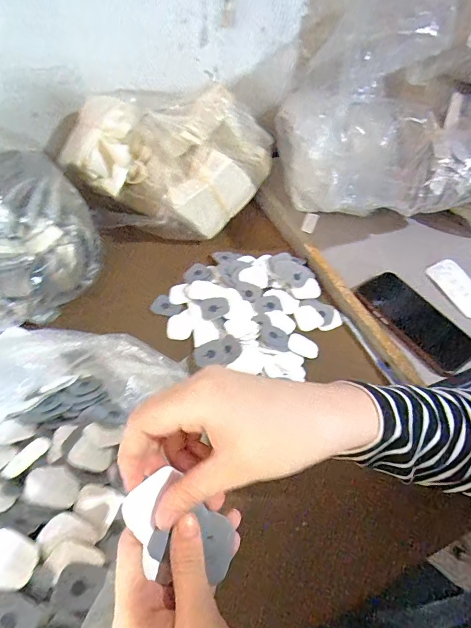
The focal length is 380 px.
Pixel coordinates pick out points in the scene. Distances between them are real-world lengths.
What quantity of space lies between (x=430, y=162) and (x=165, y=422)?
1.590ft

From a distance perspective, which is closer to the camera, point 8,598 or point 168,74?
point 8,598

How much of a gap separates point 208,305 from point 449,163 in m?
0.368

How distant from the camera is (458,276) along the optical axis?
57.6 cm

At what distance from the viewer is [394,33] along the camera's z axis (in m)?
0.475

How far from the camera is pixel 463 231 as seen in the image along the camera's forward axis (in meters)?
0.642

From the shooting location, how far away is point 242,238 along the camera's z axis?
0.626 meters

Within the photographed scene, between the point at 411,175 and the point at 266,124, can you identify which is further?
the point at 266,124

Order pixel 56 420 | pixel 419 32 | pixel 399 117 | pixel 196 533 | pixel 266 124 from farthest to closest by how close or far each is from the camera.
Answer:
pixel 266 124
pixel 399 117
pixel 419 32
pixel 56 420
pixel 196 533

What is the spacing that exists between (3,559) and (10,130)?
58.5 cm

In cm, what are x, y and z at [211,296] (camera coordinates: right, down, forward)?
(-3.3, -2.5, 52.6)

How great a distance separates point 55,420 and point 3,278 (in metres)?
0.171

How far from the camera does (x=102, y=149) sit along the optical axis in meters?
0.514

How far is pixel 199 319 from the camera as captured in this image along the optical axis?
0.501 m

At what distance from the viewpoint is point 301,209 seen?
0.643 m

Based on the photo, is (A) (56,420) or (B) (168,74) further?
(B) (168,74)

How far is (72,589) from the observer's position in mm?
277

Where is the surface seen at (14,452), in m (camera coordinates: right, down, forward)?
(-0.195, 0.122, 0.332)

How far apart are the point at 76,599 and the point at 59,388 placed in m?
0.195

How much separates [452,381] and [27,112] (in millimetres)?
711

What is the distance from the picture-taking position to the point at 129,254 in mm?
586

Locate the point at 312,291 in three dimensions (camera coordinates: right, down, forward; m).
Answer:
(0.110, -0.032, 0.539)

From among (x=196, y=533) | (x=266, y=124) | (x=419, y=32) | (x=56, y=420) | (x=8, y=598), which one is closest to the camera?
(x=196, y=533)
